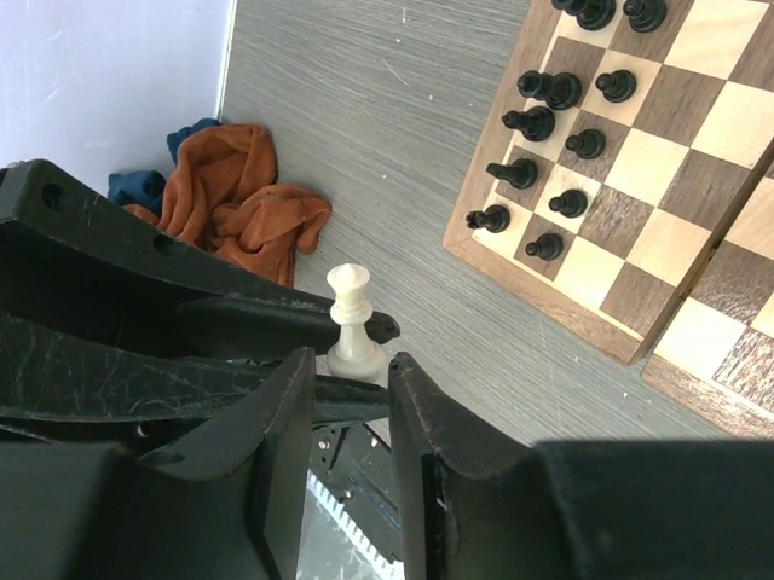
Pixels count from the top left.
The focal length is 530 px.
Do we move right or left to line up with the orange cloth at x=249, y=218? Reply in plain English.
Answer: Aligning the TCP with the orange cloth at x=249, y=218 requires a shift to the left.
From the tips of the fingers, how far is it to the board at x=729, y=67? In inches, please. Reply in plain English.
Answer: Measured from the fingertips, the board at x=729, y=67 is 8.7 inches away.
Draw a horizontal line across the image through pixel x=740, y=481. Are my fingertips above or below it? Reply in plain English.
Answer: The fingertips appear above pixel x=740, y=481 in the image.
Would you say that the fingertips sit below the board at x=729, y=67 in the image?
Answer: Yes.
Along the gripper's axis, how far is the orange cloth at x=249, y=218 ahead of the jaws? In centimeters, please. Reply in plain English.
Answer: The orange cloth at x=249, y=218 lies ahead of the gripper tips, along the gripper axis, by 29.3 centimeters.
